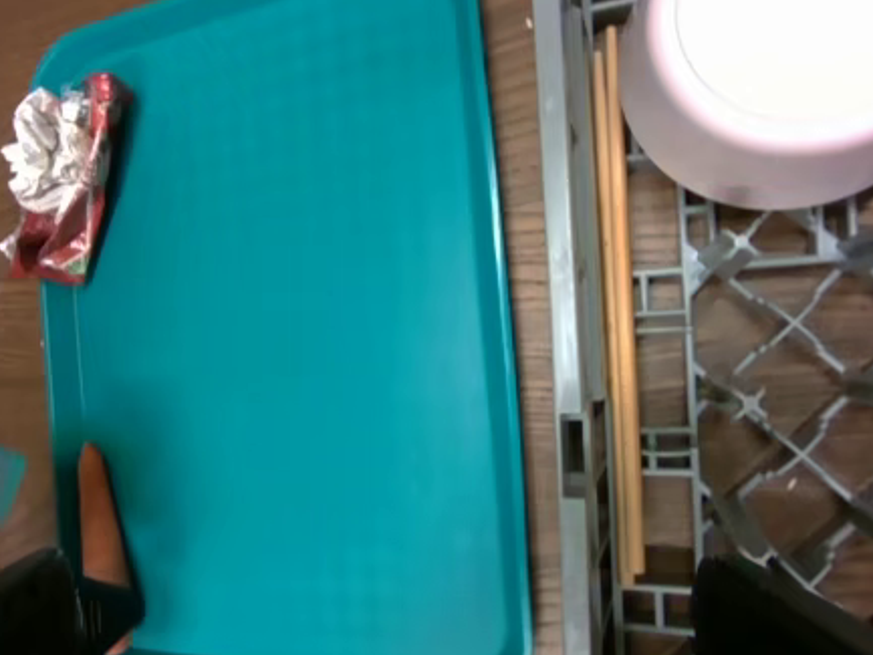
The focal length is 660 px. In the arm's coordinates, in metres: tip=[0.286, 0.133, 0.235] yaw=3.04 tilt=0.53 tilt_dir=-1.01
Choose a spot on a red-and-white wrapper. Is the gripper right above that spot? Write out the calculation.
Red-and-white wrapper: pixel (65, 125)
Where the gripper would land: (554, 410)
Error right in the picture ≈ -0.285 m
Error up in the picture ≈ 0.163 m
Picture right, in the arm's axes = (cos(yaw), sin(yaw)) = (cos(3.04), sin(3.04)) = (-0.995, 0.101)
Picture up, in the arm's axes = (-sin(yaw), cos(yaw)) = (-0.101, -0.995)
Move = error right × picture right + error up × picture up = -0.285 × (-0.995, 0.101) + 0.163 × (-0.101, -0.995) = (0.267, -0.191) m
Goal = tip + move = (0.286, 0.133) + (0.267, -0.191) = (0.553, -0.058) m
Length of the move = √(0.267² + (-0.191)²) = 0.328 m
Lined up (within 0.02 m)? 0.328 ≥ 0.02, so no
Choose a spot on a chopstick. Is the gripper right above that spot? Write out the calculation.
Chopstick: pixel (607, 117)
Where the gripper would land: (554, 410)
Error right in the picture ≈ 0.025 m
Error up in the picture ≈ 0.132 m
Picture right, in the arm's axes = (cos(yaw), sin(yaw)) = (cos(3.04), sin(3.04)) = (-0.995, 0.101)
Picture up, in the arm's axes = (-sin(yaw), cos(yaw)) = (-0.101, -0.995)
Move = error right × picture right + error up × picture up = 0.025 × (-0.995, 0.101) + 0.132 × (-0.101, -0.995) = (-0.038, -0.129) m
Goal = tip + move = (0.286, 0.133) + (-0.038, -0.129) = (0.248, 0.004) m
Length of the move = √((-0.038)² + (-0.129)²) = 0.134 m
Lined up (within 0.02 m)? 0.134 ≥ 0.02, so no
